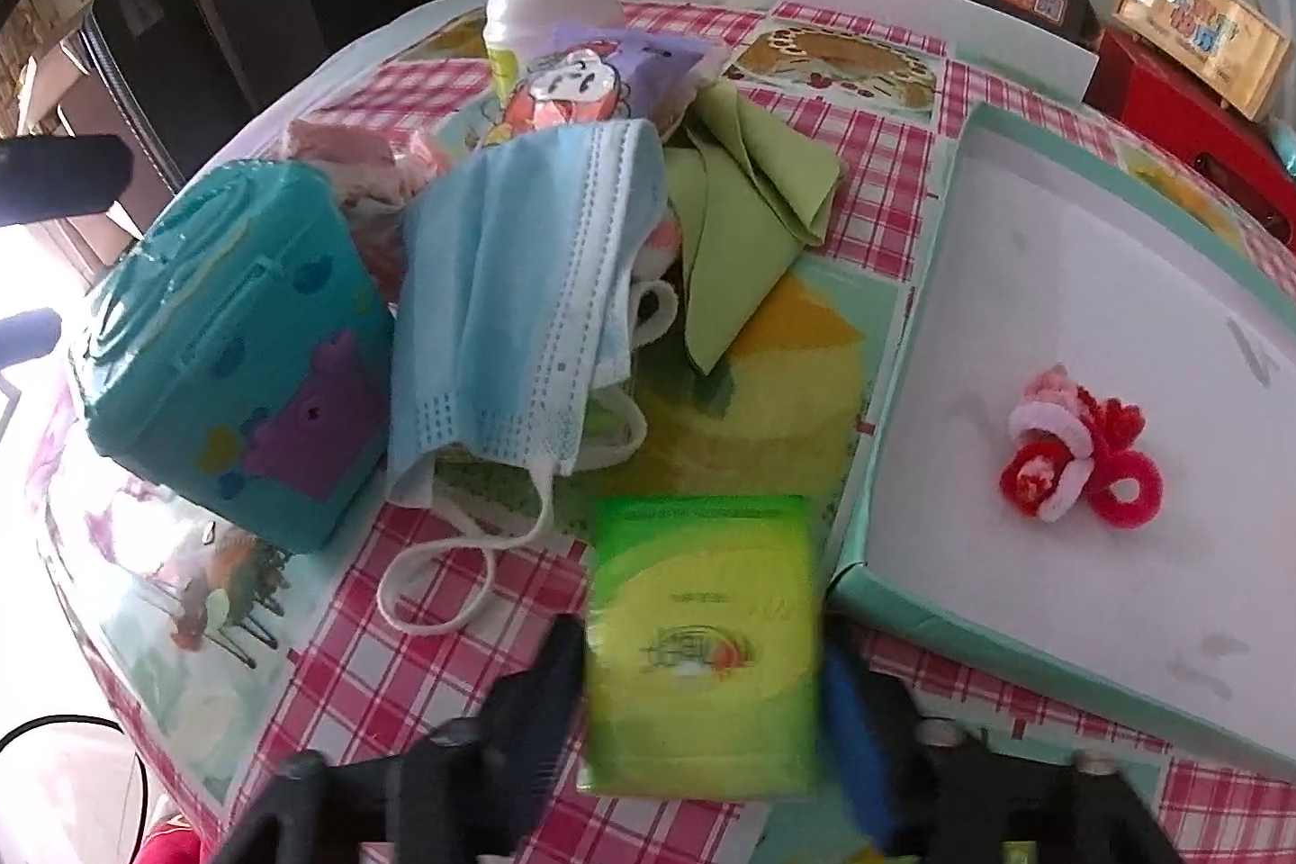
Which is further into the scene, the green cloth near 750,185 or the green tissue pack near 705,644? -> green cloth
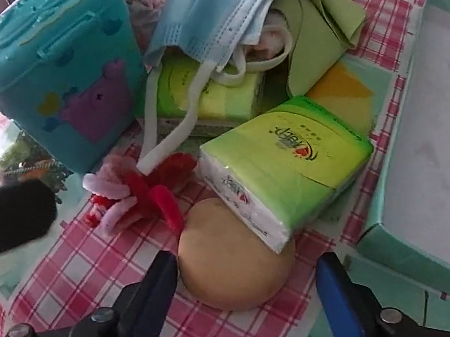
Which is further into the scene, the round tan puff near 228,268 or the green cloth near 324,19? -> green cloth
